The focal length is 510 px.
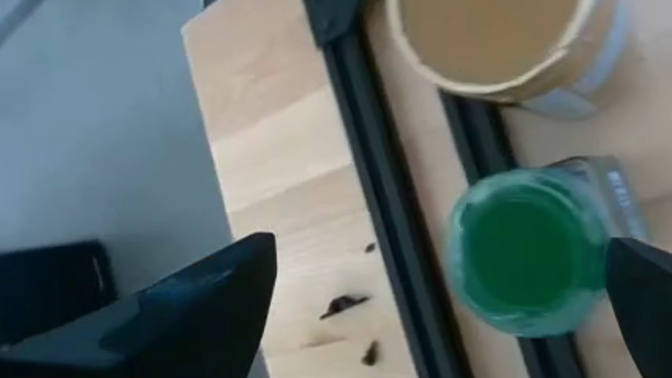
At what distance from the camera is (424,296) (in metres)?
0.25

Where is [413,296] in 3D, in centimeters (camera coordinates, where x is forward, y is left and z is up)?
(26.2, -4.0, -5.5)

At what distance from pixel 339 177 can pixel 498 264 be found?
0.571 feet

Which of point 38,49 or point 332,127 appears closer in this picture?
point 332,127

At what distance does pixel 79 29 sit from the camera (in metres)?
1.99

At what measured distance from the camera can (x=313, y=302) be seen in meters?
0.32

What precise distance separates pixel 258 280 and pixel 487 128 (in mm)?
162

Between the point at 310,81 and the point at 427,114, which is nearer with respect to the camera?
the point at 427,114

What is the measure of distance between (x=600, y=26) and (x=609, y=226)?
5.5 centimetres

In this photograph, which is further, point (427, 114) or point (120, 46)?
point (120, 46)

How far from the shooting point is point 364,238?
297 millimetres

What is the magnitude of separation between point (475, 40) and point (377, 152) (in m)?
0.13

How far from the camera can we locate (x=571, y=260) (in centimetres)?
13.0

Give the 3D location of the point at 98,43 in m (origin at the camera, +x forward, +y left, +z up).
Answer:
(1.919, 0.857, 0.530)

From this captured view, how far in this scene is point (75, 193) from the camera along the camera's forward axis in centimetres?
201.4

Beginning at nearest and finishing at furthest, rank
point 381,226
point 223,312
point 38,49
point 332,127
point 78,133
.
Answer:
point 223,312 < point 381,226 < point 332,127 < point 78,133 < point 38,49

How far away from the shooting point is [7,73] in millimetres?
2324

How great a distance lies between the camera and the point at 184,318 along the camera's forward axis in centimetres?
7.6

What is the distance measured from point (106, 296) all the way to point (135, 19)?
93.9cm

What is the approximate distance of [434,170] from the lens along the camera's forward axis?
0.27 meters

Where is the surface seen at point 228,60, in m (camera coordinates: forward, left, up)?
(0.357, 0.073, 0.088)

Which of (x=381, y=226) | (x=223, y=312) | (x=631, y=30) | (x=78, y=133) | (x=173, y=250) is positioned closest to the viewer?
(x=223, y=312)

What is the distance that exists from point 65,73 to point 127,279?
850mm
